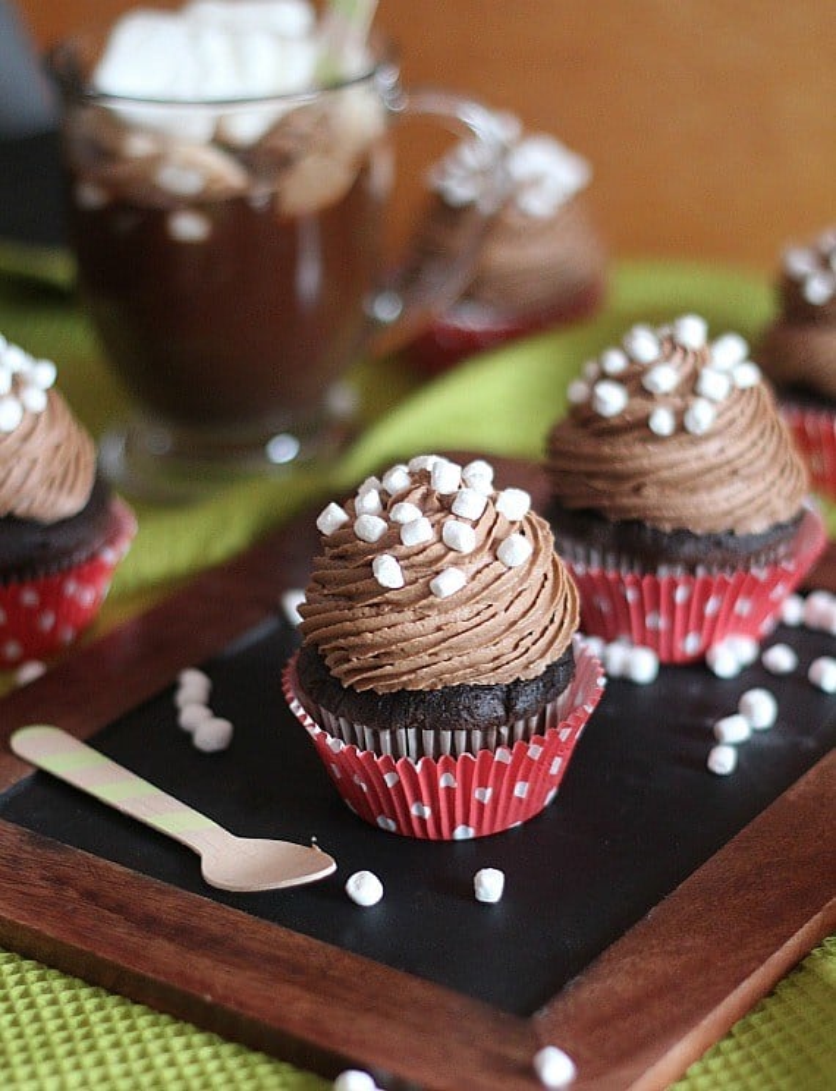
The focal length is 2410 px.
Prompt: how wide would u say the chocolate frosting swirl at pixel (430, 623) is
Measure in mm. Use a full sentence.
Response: To fit around the chocolate frosting swirl at pixel (430, 623), the fingers should spread 59 mm.

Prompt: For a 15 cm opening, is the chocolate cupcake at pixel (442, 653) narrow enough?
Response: Yes

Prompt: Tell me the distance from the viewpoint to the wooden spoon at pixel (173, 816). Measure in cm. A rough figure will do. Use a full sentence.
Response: The z-distance from the camera to the wooden spoon at pixel (173, 816) is 53 cm.

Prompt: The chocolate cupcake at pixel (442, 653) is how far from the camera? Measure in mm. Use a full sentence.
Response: From the viewpoint of this photo, the chocolate cupcake at pixel (442, 653) is 514 mm away.

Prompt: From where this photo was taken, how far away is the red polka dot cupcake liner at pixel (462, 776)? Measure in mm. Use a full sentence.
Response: The distance from the camera to the red polka dot cupcake liner at pixel (462, 776) is 525 mm.

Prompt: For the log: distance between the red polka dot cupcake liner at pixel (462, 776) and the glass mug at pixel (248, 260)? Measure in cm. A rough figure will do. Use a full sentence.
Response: From the red polka dot cupcake liner at pixel (462, 776) to the glass mug at pixel (248, 260) it is 20 cm.

